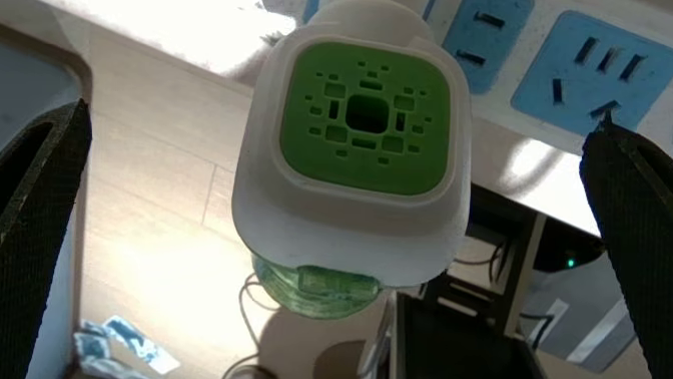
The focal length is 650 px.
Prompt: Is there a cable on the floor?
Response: Yes, a dark one.

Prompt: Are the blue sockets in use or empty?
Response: The visible blue sockets are empty.

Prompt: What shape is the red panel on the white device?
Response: The panel is green, not red; it's a rounded square.

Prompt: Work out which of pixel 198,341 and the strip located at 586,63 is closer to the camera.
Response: the strip located at 586,63

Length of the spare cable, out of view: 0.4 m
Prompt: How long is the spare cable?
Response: The spare cable is 0.4 m long.

